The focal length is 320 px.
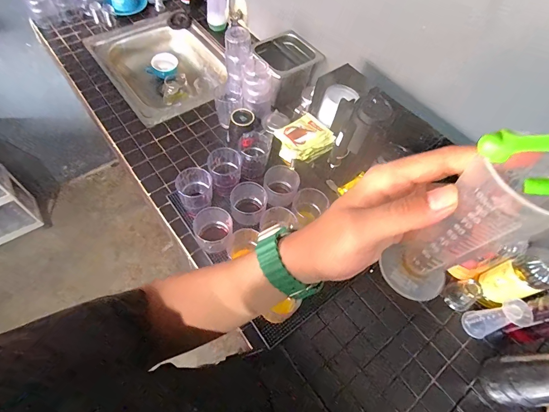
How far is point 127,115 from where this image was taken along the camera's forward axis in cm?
97.7

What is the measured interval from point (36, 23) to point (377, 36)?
4.144 feet

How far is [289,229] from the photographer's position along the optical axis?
0.28 m

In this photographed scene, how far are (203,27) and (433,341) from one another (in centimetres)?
129.9

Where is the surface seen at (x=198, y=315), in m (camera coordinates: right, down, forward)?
(-0.075, 0.107, 0.318)

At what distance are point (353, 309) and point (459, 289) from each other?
23.0 centimetres

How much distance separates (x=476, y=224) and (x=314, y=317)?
22.96 inches

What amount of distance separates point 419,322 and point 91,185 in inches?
72.33

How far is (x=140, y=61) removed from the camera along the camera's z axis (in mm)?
1241

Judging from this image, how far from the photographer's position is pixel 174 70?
121.3 centimetres

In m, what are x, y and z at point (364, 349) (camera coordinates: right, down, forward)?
(0.185, 0.296, 0.692)

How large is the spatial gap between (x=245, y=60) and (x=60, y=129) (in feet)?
4.30

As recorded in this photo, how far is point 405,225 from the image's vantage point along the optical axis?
195 millimetres

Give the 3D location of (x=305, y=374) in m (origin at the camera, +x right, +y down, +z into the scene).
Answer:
(0.060, 0.329, 0.653)

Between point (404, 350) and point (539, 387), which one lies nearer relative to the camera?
point (539, 387)

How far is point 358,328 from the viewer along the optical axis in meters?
0.71

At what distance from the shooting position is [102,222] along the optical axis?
1.74 meters

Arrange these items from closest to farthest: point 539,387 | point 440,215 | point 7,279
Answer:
point 440,215 < point 539,387 < point 7,279

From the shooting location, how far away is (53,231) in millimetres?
1708

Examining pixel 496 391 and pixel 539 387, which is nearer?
pixel 539 387

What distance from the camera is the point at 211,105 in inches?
39.04

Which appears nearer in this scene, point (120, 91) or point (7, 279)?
point (120, 91)

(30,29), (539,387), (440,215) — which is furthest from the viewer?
(30,29)
